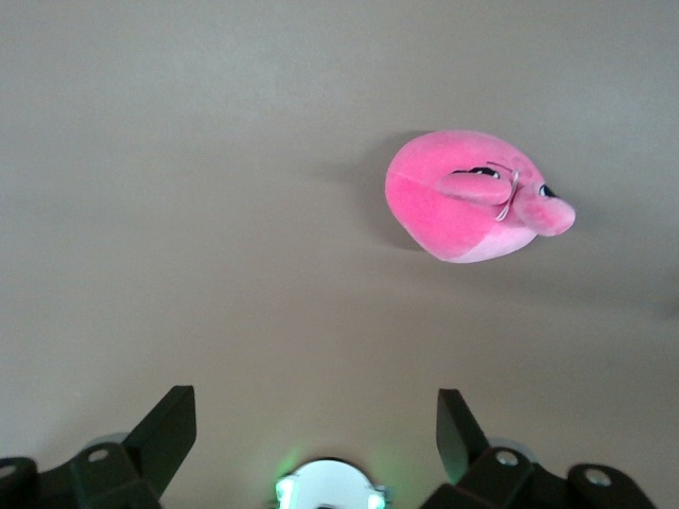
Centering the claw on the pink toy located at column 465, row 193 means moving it twelve centimetres right and ten centimetres up.
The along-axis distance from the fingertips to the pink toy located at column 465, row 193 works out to twenty-one centimetres.
